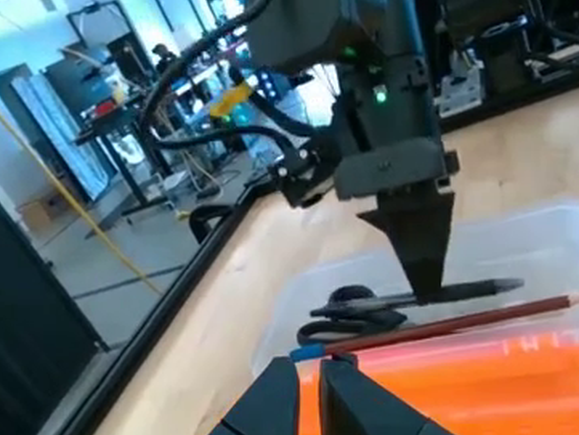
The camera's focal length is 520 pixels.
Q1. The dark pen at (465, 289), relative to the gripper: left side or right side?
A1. right

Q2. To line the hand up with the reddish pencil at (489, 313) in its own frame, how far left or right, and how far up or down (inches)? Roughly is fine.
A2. 5 right; 3 down

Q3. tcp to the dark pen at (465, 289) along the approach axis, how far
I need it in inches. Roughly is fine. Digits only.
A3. 9

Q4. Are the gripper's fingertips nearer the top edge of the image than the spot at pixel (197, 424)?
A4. yes

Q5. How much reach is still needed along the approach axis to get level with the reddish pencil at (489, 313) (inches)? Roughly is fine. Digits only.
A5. 8

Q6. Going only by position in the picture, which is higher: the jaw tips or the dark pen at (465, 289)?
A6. the dark pen at (465, 289)

